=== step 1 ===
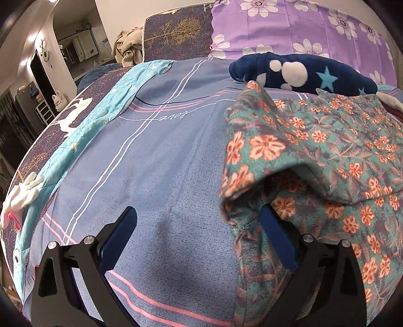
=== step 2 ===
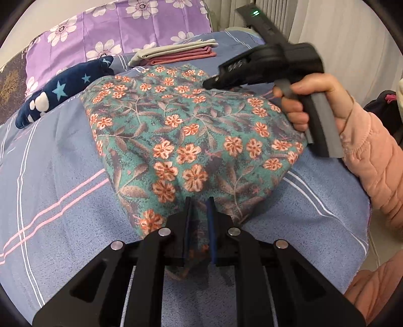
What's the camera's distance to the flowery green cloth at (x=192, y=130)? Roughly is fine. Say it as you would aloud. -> Fourteen centimetres
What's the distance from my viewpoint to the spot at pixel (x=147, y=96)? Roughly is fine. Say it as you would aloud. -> Nineteen centimetres
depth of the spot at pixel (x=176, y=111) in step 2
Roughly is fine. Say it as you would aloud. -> Sixteen centimetres
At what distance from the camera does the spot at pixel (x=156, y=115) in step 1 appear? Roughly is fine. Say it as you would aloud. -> Thirty-two centimetres
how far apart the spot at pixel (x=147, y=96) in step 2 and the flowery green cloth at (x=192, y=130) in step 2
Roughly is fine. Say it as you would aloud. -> Ten centimetres
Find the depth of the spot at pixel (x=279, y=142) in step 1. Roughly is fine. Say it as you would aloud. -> Eight centimetres
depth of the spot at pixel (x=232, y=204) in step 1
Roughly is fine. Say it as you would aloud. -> Ten centimetres
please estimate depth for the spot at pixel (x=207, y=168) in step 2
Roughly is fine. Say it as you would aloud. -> Twelve centimetres
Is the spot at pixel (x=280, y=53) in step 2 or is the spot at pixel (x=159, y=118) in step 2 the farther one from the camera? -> The spot at pixel (x=159, y=118) in step 2
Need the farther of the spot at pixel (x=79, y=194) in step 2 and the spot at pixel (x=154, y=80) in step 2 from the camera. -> The spot at pixel (x=154, y=80) in step 2
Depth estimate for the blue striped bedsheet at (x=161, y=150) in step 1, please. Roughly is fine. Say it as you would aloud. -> Twenty-one centimetres
